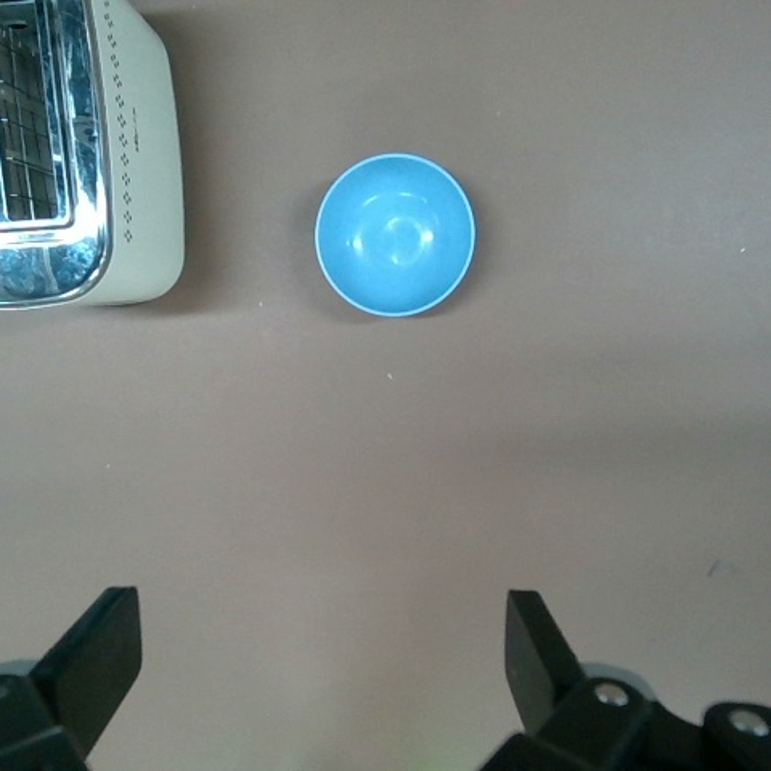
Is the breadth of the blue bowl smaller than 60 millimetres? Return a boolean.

False

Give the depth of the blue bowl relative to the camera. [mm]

Around 569 millimetres.

